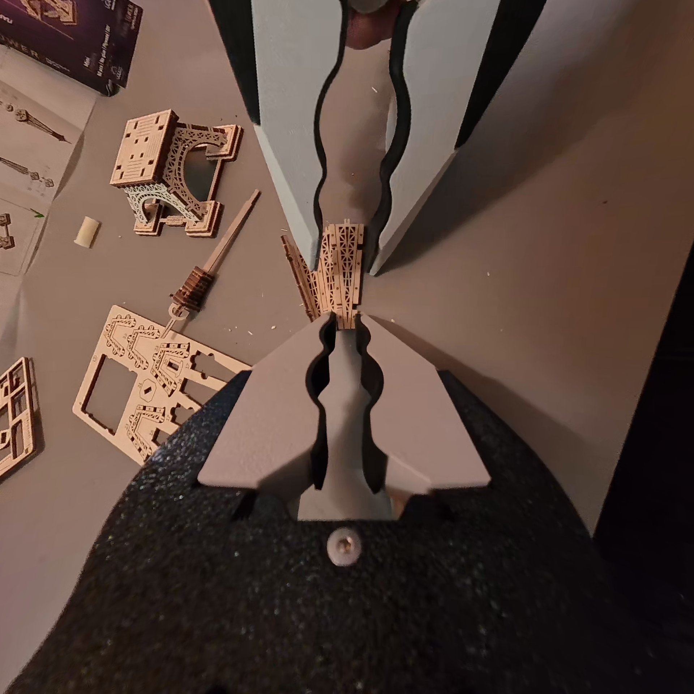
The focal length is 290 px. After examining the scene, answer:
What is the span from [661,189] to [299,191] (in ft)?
0.48

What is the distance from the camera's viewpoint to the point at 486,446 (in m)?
0.07

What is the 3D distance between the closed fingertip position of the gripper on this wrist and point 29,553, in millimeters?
311

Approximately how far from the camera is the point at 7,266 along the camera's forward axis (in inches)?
11.08

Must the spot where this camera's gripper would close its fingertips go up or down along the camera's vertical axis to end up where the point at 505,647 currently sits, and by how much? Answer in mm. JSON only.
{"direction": "down", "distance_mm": 56}

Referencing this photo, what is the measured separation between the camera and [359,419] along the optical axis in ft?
0.49

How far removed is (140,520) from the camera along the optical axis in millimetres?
57

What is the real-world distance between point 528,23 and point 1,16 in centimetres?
40.1

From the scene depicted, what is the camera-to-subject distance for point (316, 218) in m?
0.12

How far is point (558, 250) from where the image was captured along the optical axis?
127 mm

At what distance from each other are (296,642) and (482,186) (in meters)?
0.17

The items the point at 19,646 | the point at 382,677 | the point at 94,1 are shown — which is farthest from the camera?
the point at 94,1

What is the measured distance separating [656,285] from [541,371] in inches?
2.07

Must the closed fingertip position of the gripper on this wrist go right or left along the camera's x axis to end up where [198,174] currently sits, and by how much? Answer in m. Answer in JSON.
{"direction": "left", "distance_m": 0.113}

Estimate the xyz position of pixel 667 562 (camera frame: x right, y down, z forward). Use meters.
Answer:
(0.139, 0.094, 0.126)

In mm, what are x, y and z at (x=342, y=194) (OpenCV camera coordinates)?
(-3, -90, 172)

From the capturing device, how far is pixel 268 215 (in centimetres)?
19.1

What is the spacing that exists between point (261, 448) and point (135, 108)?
358 millimetres

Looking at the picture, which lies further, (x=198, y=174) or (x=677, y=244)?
(x=198, y=174)

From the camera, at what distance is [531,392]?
12.3 cm

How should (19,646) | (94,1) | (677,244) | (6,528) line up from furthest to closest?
(94,1) > (6,528) > (19,646) > (677,244)

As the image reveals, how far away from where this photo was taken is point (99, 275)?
0.813 feet

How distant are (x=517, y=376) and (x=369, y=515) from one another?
3.69 inches

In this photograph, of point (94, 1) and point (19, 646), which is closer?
point (19, 646)

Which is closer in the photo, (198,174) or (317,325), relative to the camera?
(317,325)

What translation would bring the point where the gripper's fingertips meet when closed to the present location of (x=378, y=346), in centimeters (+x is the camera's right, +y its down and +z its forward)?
(1.2, 1.4, -4.4)

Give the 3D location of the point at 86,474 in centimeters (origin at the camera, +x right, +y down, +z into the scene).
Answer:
(-19.3, 9.5, 21.6)
